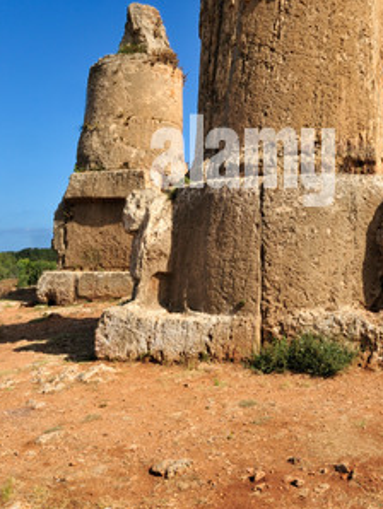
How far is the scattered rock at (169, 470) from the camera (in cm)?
287.3
